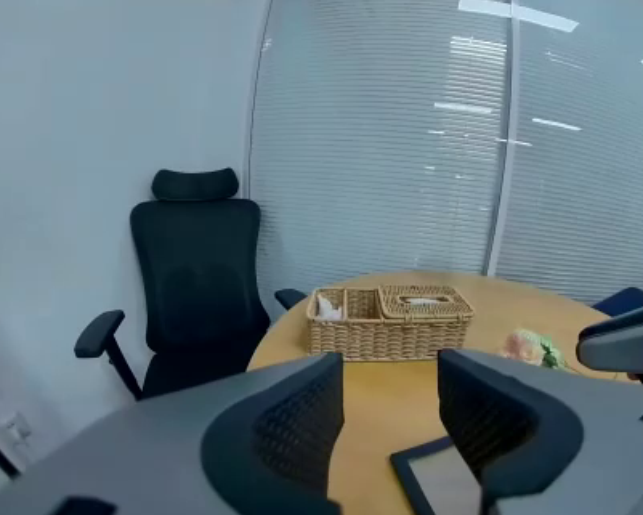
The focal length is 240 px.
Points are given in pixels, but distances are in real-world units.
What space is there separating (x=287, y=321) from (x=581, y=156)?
1132 mm

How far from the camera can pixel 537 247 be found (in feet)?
2.221

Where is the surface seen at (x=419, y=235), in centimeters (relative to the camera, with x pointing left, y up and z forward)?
(-36.3, 8.2, 84.7)

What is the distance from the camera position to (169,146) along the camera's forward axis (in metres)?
0.906

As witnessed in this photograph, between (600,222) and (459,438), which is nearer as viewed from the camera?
(459,438)

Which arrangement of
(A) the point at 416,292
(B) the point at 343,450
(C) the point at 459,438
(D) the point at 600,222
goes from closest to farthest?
(C) the point at 459,438 < (B) the point at 343,450 < (A) the point at 416,292 < (D) the point at 600,222

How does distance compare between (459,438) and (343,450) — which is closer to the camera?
(459,438)

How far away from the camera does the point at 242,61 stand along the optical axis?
0.884m

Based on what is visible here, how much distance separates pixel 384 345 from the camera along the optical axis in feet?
1.306

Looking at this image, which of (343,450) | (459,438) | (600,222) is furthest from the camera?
(600,222)

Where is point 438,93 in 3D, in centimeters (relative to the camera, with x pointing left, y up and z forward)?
(-39.1, 59.0, 67.7)

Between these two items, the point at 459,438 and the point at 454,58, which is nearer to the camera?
the point at 459,438

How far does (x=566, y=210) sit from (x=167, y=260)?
151.1cm

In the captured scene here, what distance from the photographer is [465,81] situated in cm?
62.4

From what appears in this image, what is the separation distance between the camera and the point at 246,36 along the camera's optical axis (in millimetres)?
848

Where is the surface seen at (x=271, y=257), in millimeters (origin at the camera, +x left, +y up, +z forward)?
(224, -1, 1115)

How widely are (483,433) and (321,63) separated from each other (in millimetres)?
1111

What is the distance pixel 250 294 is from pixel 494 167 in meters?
1.046

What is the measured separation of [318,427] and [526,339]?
344 millimetres

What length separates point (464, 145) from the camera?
0.696m

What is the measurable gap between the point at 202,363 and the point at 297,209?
66.5cm

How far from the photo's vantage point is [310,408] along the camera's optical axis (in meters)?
0.077

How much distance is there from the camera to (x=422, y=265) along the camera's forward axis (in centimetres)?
87.6
